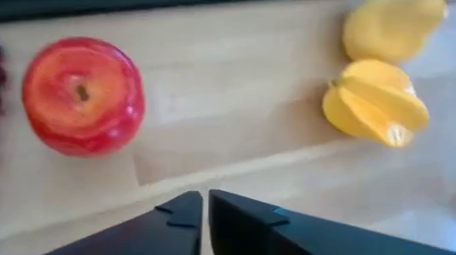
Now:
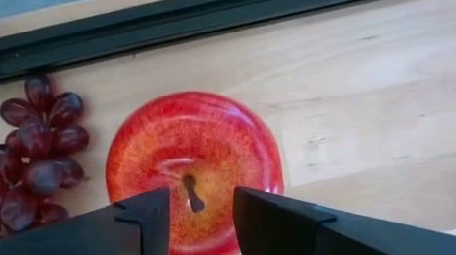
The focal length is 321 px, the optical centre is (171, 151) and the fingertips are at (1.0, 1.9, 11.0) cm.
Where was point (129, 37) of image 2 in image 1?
[42, 5]
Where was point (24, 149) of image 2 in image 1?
out of view
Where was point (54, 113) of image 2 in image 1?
out of view
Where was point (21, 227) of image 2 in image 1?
out of view
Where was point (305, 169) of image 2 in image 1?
[169, 112]
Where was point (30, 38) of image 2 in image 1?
out of view
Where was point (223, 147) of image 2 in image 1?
[104, 72]
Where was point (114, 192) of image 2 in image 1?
[28, 98]
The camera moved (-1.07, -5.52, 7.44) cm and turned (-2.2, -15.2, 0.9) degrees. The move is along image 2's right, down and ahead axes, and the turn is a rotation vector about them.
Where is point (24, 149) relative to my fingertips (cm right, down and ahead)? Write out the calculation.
In image 1: out of view, so can't triangulate
Depth by eye ~ 16.2 cm
Right of the camera = (x - centre x) * depth / focal length = (24 - 171) * 16.2 / 321 = -7.4 cm
Down from the camera = (y - centre y) * depth / focal length = (149 - 151) * 16.2 / 321 = -0.1 cm
From the fingertips = (right, down, depth) - fingertips = (-7.4, -0.1, 16.2) - (1.0, 1.9, 11.0) = (-8.4, -2.0, 5.2) cm
Between the fingers? no
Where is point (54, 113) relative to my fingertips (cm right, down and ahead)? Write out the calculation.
In image 1: out of view, so can't triangulate
Depth by eye ~ 17.4 cm
Right of the camera = (x - centre x) * depth / focal length = (54 - 171) * 17.4 / 321 = -6.3 cm
Down from the camera = (y - centre y) * depth / focal length = (113 - 151) * 17.4 / 321 = -2.1 cm
From the fingertips = (right, down, depth) - fingertips = (-6.3, -2.1, 17.4) - (1.0, 1.9, 11.0) = (-7.3, -4.0, 6.4) cm
Between the fingers? no
